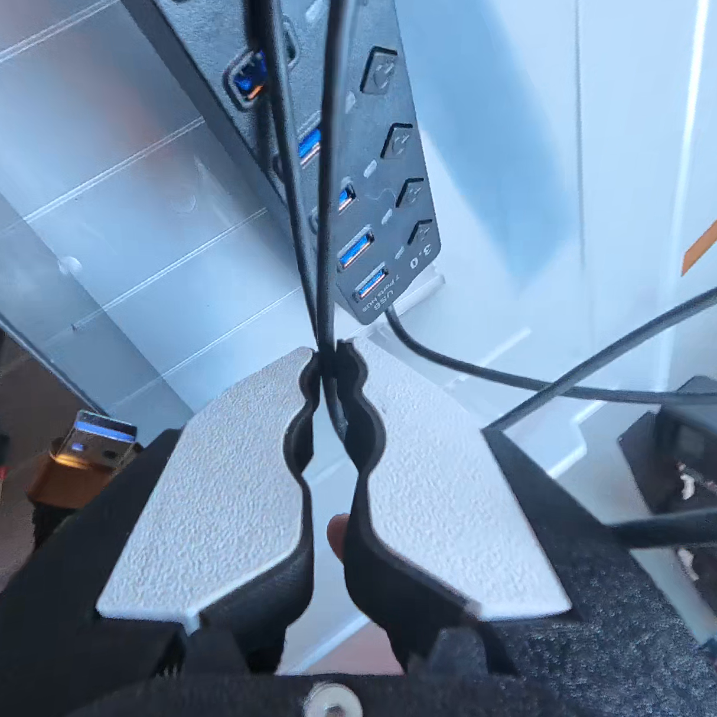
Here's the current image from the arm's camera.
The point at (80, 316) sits 14.9 cm from the camera.
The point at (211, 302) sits 18.2 cm from the camera.
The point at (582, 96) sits 22.5 cm from the camera.
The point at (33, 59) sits 12.8 cm from the camera.
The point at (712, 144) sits 28.6 cm from the camera.
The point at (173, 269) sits 17.0 cm from the camera.
